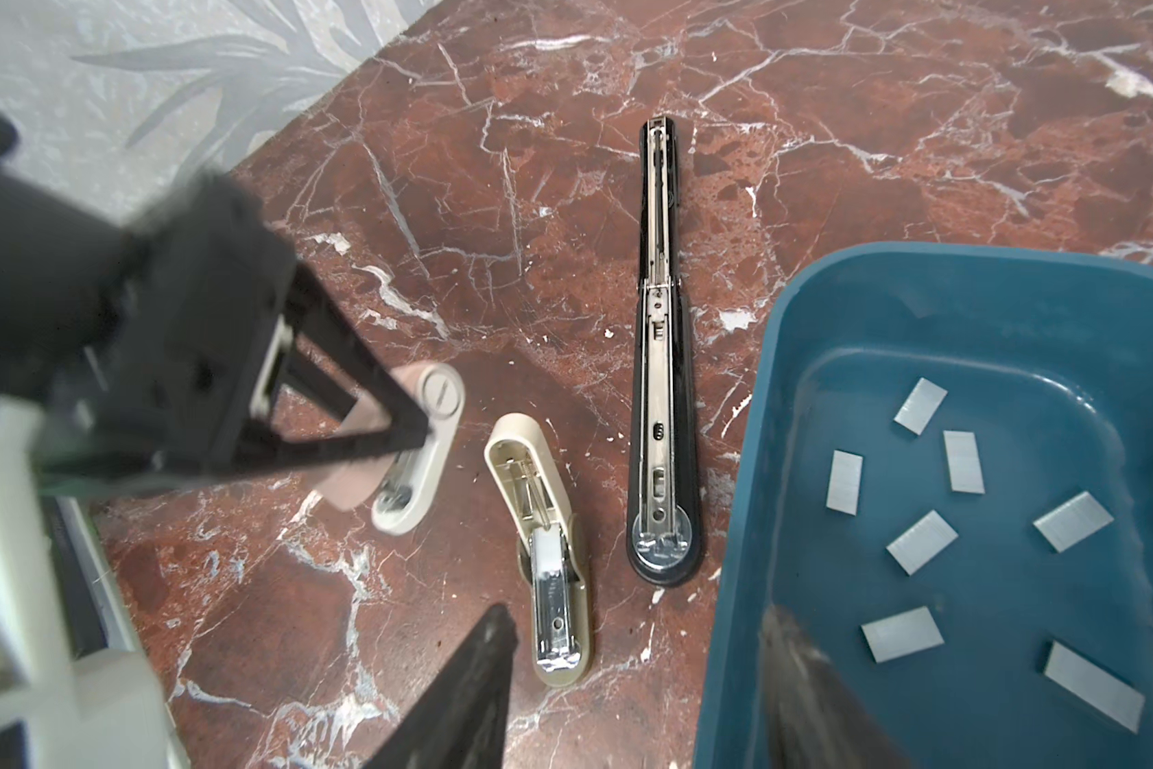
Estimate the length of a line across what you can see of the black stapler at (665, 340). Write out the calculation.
True size ≈ 28.5 cm
Edge pixels: (665, 116), (665, 586)
Size in pixels = 586 - 116 = 470 px
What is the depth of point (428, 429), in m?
0.20
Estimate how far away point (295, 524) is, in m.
0.28
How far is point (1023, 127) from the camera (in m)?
0.30
